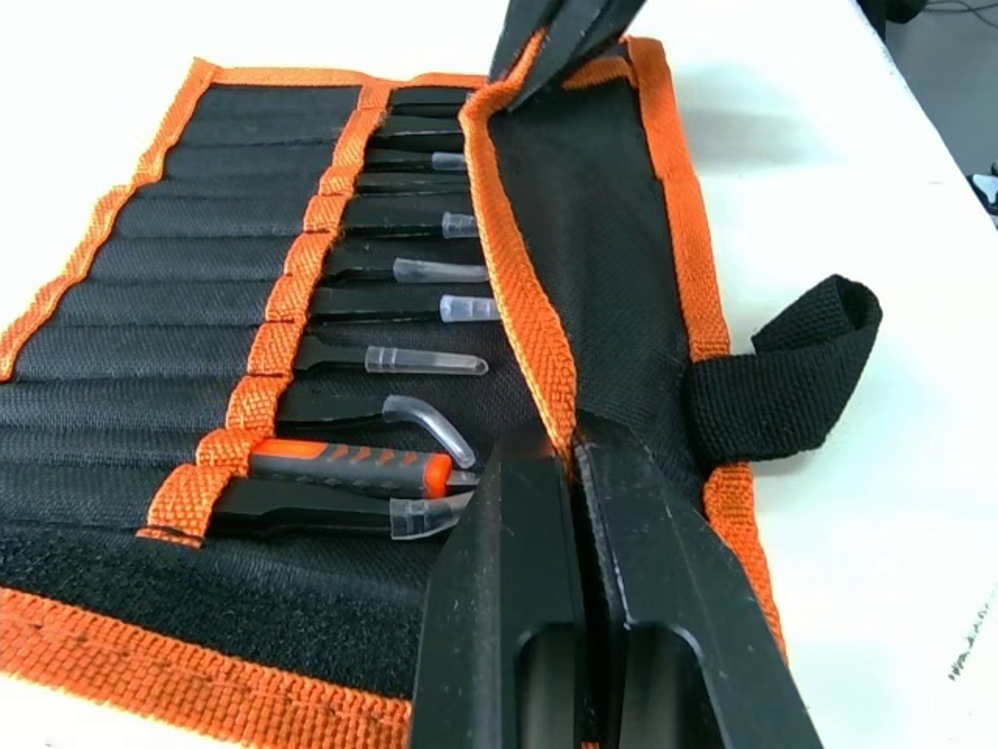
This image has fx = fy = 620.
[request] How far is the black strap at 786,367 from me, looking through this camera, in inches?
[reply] 4.7 inches
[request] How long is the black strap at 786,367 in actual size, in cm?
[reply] 4.3 centimetres
